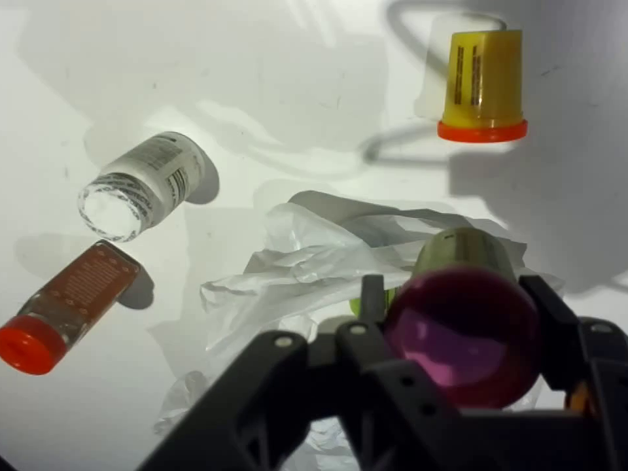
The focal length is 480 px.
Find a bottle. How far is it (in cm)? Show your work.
Position in the image: (73, 299)
Edges: (44, 285), (88, 329)
Size in the image = sqrt((88 - 44)^2 + (329 - 285)^2) = 62 px
Physical size ≈ 4.4 cm
Distance from the camera = focal length * physical size / size in the image = 480 * 4.4 / 62 = 34.1 cm
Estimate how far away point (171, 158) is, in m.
0.32
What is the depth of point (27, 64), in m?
0.33
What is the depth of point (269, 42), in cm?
29.9
